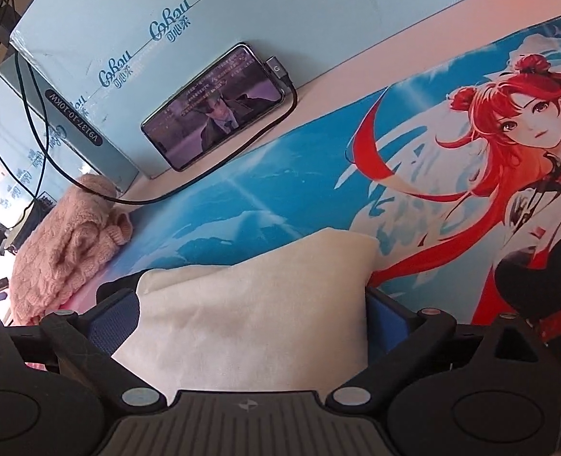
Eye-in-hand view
In camera coordinates, point (300,89) has a depth of 14.5 in.
As the crow flies, point (277,123) to point (505,175) is 9.4 in.
The z-distance from the camera to point (372,255) is 5.8 in.
The estimated depth of point (373,150) from the camera is 9.1 in.
In terms of distance to the camera, between point (505,175) and point (506,26) the larger belongs to point (506,26).
As the crow flies, point (373,150) to point (300,89) is 6.8 in.
Between point (372,255) and point (506,26), the distance is 9.7 in.
